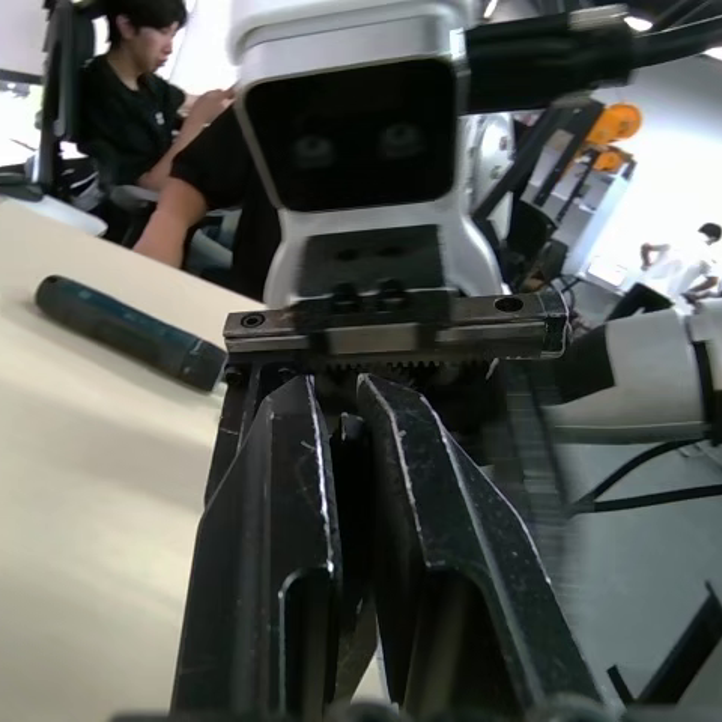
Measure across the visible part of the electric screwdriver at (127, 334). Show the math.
Real size: about 3.6 cm
Edge pixels: (119, 353), (138, 312)
Size in the image = sqrt((138 - 119)^2 + (353 - 312)^2) = 45 px
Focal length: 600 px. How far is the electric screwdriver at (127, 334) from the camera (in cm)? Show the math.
Distance from the camera = focal length * real size / size in the image = 600 * 3.6 / 45 = 48.0 cm
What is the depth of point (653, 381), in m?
0.293
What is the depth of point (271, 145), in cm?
12.3
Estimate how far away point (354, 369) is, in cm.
13.3
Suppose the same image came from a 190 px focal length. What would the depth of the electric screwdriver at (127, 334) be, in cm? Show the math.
Distance from the camera = focal length * real size / size in the image = 190 * 3.6 / 45 = 15.2 cm
